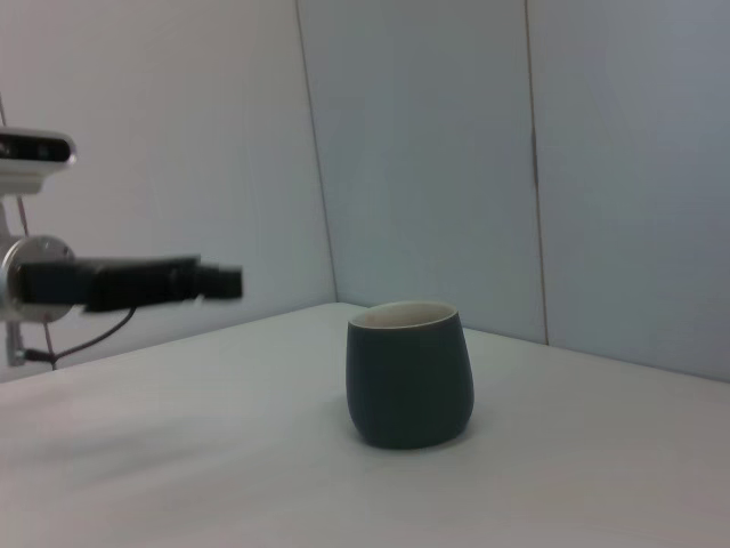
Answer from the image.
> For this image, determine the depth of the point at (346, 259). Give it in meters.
0.957 meters.
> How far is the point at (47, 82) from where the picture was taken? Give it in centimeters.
77.9 centimeters.
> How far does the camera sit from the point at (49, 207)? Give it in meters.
0.793 meters.
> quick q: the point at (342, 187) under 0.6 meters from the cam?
No.
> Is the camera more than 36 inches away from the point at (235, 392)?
No.
